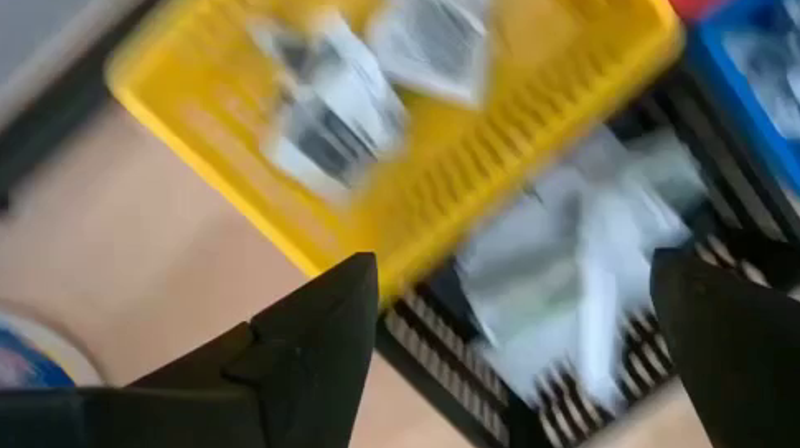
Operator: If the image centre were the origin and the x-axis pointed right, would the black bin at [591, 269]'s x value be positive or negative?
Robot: Positive
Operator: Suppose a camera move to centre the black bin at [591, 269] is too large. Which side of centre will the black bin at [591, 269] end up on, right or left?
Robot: Left
